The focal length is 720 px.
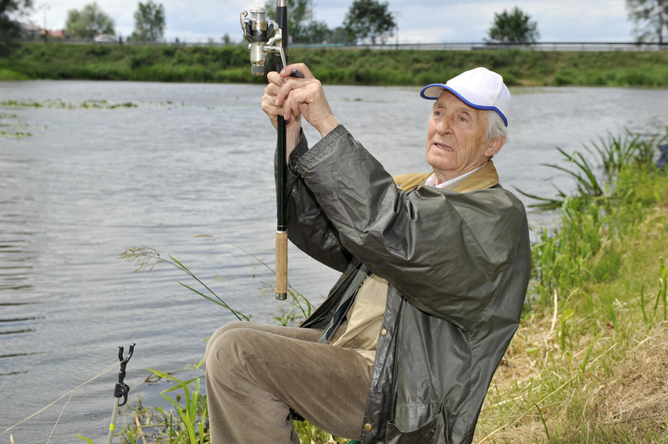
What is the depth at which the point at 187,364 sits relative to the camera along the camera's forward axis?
14.4ft

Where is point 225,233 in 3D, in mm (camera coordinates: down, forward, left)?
(121, 7629, 1148)

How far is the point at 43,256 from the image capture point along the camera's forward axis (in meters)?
6.71

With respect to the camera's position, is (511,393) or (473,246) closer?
(473,246)

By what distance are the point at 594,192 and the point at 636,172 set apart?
3.31 ft

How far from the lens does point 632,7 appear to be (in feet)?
230

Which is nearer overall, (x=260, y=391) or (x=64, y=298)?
(x=260, y=391)

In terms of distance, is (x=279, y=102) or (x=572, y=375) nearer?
(x=279, y=102)

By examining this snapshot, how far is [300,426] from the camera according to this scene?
3139 mm

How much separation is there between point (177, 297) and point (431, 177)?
3.53 m

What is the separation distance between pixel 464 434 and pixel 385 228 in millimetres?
658

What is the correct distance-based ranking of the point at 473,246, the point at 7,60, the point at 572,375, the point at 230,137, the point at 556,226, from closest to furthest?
the point at 473,246 < the point at 572,375 < the point at 556,226 < the point at 230,137 < the point at 7,60

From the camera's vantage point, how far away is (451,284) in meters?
1.96

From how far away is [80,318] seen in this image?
5.21 metres

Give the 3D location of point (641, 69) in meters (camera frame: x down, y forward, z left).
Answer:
(-11.04, 52.22, -22.17)

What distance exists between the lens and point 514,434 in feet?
9.36

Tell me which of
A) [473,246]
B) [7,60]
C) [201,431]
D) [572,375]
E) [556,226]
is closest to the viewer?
[473,246]

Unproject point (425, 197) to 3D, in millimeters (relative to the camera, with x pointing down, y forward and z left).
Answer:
(-68, 2041, -257)

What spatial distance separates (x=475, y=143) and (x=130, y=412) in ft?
8.07

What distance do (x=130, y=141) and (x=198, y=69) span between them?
33933 mm

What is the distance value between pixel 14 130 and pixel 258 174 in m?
6.78

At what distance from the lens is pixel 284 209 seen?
238 cm

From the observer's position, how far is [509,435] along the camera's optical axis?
2.86 metres
